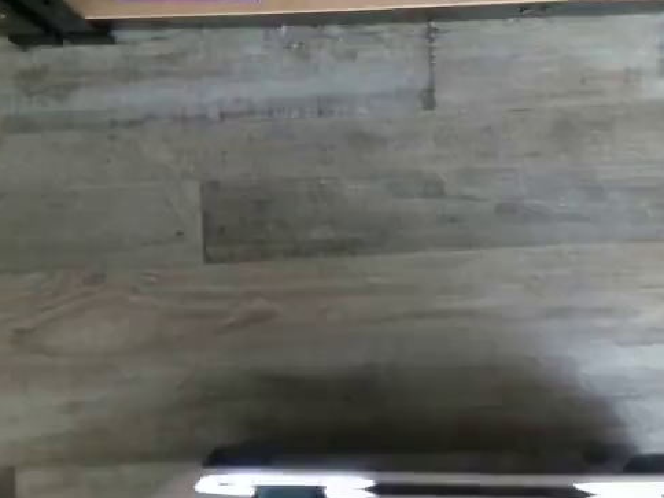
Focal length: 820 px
Distance of point column 7, row 41 from the lens? A rough figure will do. Answer in a sentence.
Answer: That's 857 millimeters.
the depth at point column 165, row 44? A rough figure will do. Tell me briefly.
Answer: 849 millimeters, roughly.
Find the depth of point column 128, row 298. A rough figure will do. Tell me briefly.
Answer: Roughly 840 millimeters.
Tell me how far it is between point column 165, row 44 and point column 188, row 384. A rough figure will do. Answer in a sentence.
Answer: My estimate is 346 millimeters.
What is the Euclidean distance between point column 169, row 203 and point column 7, row 41? A rough figure will do. Answer in a sentence.
Answer: It comes to 236 millimeters.
What's the range from the camera to point column 169, row 203? A rough figure will do. Tell me briefly.
Answer: About 841 millimeters.
Report the depth value at point column 162, row 28. A rough figure will do. Answer in a sentence.
Answer: I'd say 850 millimeters.
